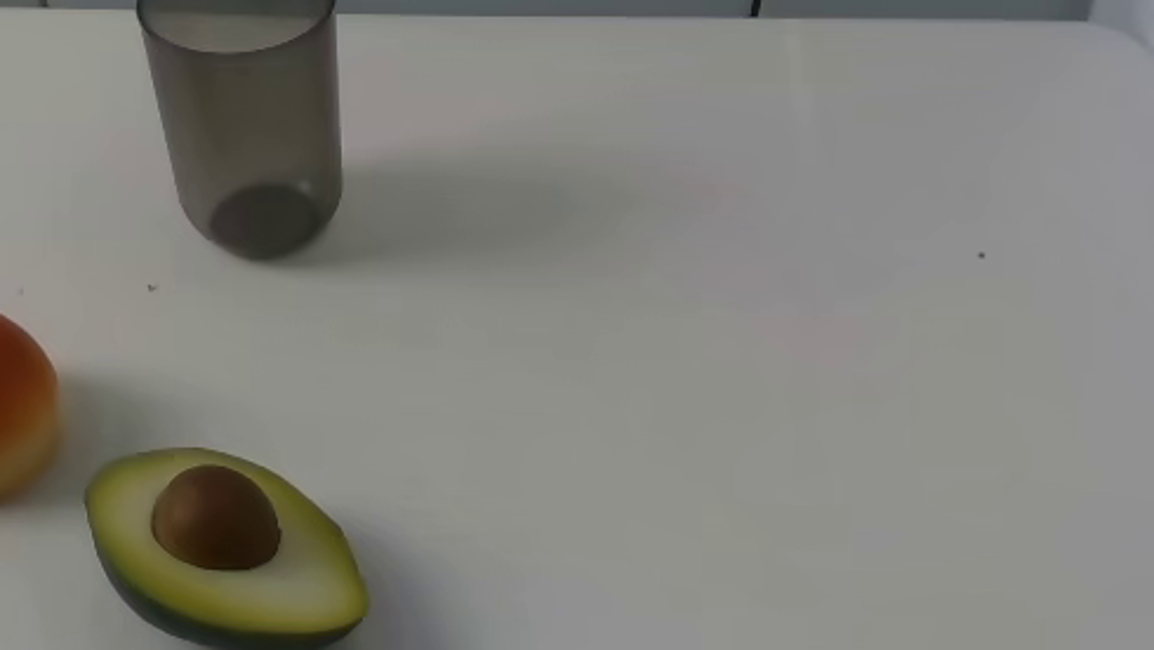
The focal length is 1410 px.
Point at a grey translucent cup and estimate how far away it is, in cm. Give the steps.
Location: (241, 100)
Endpoints: (159, 106), (338, 100)
Apparent size = sqrt((338 - 159)^2 + (106 - 100)^2) = 179 px
Physical size: about 6.6 cm
Depth = focal length * physical size / apparent size = 1410 * 6.6 / 179 = 52.0 cm
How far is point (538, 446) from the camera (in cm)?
48.8
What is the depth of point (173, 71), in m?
0.497
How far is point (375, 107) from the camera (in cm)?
62.6
